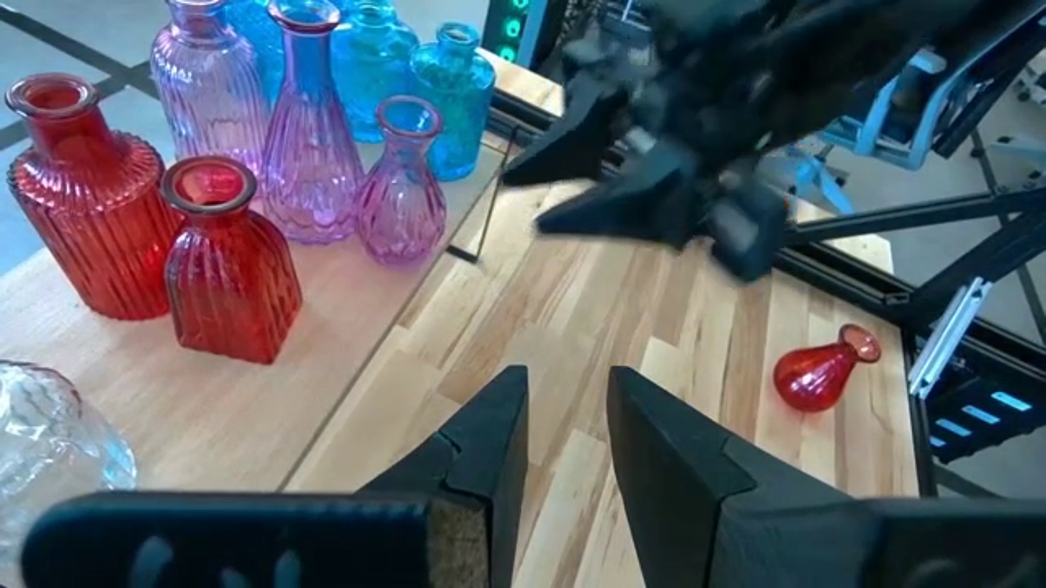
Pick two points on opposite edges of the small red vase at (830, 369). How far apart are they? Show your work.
Real span ≈ 10.4 cm
Edges: (781, 394), (878, 346)
Span in the image = √((878 − 781)² + (394 − 346)²) = 108 px
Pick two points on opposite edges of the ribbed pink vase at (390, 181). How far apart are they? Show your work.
Real span ≈ 4.1 cm
Edges: (366, 181), (435, 181)
Span in the image = 435 − 366 = 69 px
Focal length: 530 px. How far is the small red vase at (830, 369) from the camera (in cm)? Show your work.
Distance from the camera = focal length × real span / span in the image = 530 × 10.4 / 108 = 51.0 cm
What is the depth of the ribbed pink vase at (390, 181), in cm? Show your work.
Distance from the camera = focal length × real span / span in the image = 530 × 4.1 / 69 = 31.5 cm
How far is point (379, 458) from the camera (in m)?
0.429
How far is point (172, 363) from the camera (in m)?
0.287
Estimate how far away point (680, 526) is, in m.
0.070
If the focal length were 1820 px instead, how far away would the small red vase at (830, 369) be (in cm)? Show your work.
Distance from the camera = focal length × real span / span in the image = 1820 × 10.4 / 108 = 175.3 cm
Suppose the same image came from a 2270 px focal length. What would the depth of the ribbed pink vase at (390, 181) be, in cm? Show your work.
Distance from the camera = focal length × real span / span in the image = 2270 × 4.1 / 69 = 134.9 cm
